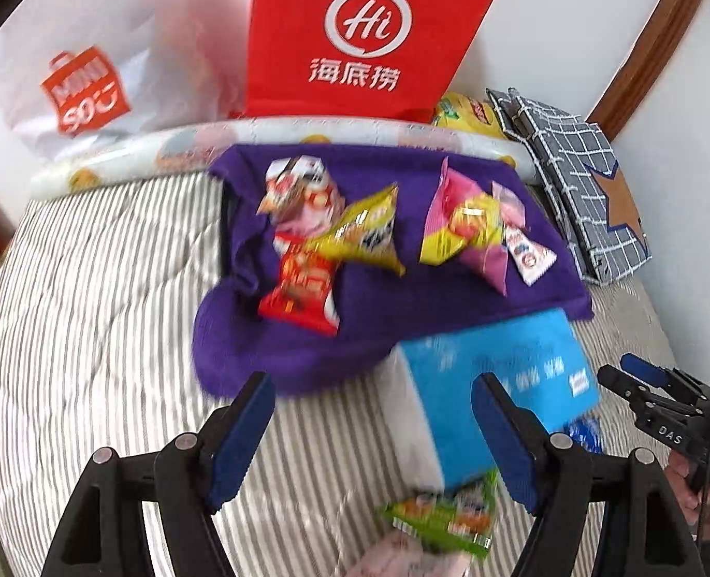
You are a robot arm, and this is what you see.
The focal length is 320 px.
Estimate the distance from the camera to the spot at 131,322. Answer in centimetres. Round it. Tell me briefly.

Close to 20 cm.

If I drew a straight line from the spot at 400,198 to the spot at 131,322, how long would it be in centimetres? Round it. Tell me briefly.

Close to 27 cm.

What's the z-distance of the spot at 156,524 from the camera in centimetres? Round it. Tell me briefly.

Roughly 13 cm from the viewpoint.

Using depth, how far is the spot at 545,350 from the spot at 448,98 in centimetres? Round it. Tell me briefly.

approx 38 cm

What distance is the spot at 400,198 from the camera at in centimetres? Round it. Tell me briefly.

Maybe 31 cm.

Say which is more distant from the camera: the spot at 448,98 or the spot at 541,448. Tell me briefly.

The more distant is the spot at 448,98.

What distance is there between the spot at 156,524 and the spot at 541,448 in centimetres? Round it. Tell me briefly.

approx 22 cm

